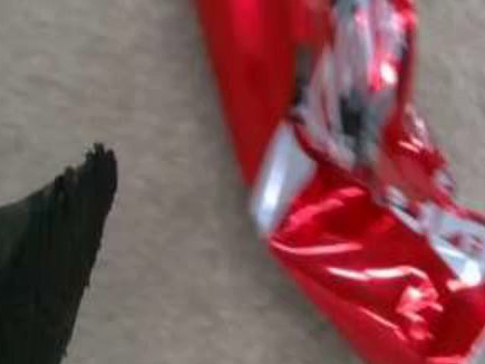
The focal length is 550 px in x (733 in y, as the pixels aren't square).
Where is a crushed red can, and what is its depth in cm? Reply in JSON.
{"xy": [304, 6], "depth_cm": 14.6}
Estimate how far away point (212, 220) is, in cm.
17.6
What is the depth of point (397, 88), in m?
0.17
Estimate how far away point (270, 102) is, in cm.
14.9
